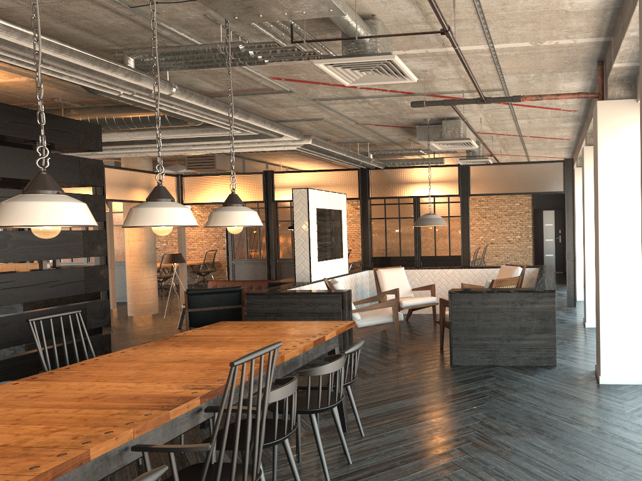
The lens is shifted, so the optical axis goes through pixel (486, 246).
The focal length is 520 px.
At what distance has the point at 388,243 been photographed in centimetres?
1121

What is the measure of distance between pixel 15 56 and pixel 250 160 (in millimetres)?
7732

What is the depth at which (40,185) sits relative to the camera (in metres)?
2.15

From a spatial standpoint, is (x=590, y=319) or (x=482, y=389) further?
(x=590, y=319)

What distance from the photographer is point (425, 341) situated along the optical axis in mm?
7004

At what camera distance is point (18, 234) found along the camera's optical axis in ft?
15.9

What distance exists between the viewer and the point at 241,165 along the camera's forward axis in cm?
1063

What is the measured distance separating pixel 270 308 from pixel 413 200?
17.9 feet

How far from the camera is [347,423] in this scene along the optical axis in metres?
3.93

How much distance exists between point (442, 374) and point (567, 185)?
5291mm

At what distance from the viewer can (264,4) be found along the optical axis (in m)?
3.08

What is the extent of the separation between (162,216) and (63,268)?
12.0 ft

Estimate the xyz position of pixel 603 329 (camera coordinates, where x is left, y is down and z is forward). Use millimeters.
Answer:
(-1111, 790, 4940)

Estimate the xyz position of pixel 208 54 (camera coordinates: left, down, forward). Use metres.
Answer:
(2.10, -1.45, 3.93)

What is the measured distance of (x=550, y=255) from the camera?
55.8 feet

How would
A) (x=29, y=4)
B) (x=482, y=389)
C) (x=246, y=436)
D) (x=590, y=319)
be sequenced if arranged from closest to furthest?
(x=246, y=436) < (x=29, y=4) < (x=482, y=389) < (x=590, y=319)

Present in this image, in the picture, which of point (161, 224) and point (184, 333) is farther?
point (184, 333)

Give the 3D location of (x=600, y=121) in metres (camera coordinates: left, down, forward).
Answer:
(-1.07, -1.16, 4.87)

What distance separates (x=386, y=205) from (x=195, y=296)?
4.80 metres

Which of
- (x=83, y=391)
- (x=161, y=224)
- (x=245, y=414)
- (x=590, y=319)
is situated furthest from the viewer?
(x=590, y=319)

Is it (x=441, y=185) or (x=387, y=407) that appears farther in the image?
(x=441, y=185)

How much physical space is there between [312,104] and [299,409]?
4.55 m

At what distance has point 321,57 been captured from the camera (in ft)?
13.6
